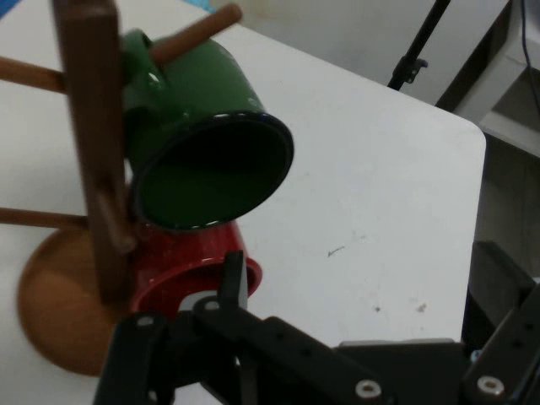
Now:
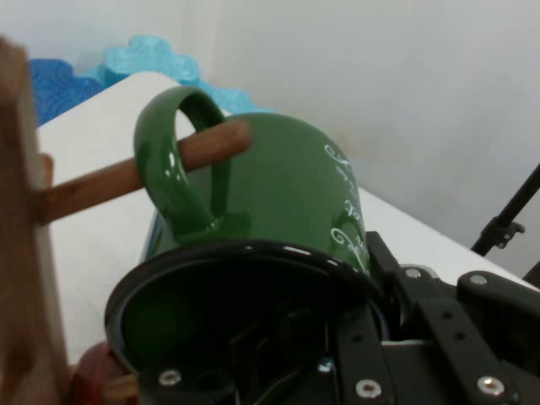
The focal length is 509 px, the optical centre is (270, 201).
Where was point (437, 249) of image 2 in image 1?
[359, 90]
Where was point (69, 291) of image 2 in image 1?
[71, 165]
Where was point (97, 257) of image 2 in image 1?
hidden
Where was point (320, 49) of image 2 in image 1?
out of view
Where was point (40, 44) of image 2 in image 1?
out of view
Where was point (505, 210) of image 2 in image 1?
[411, 49]
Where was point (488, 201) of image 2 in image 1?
[397, 45]
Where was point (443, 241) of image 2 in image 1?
[363, 83]
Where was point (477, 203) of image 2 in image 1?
[388, 49]
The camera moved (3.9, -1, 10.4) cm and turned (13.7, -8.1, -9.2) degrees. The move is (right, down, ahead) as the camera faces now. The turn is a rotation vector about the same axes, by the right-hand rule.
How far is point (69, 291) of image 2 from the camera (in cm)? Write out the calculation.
In image 1: (71, 165)
Lens distortion: small
Corrected for the turn = (71, 165) rotated by (-13.7, 8.1, 9.2) degrees = (148, 261)
Shift in x = 148 − 69 = 79 px
Pixels from centre = 148 − 270 = -122 px
Depth = (focal length × move right − pixels from centre × move ahead) / shift = (509 × 3.9 − (-122) × 10.4) / 79 = (1985.1 − (-1268.8)) / 79 = 3253.9 / 79 = 41.2 cm
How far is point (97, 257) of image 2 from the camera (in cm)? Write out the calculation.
In image 1: hidden, so can't triangulate
Depth by eye ≈ 44.7 cm
